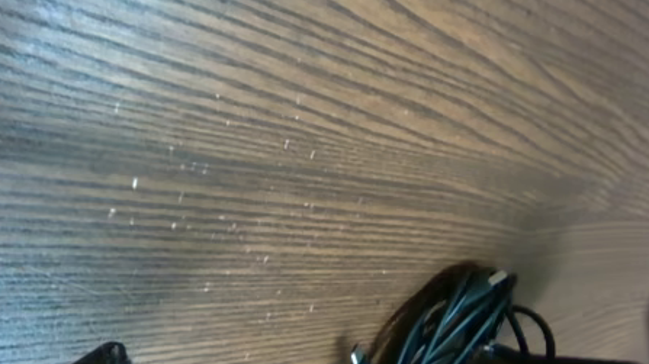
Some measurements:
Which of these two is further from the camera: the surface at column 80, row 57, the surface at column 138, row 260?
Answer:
surface at column 138, row 260
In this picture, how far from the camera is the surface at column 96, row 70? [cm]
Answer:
12.2
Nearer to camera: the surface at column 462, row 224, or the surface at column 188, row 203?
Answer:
surface at column 188, row 203
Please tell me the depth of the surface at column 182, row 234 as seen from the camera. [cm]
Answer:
15.2
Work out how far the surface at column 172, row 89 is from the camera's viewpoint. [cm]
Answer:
13.6
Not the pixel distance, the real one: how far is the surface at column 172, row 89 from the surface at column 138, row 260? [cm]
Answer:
5.4
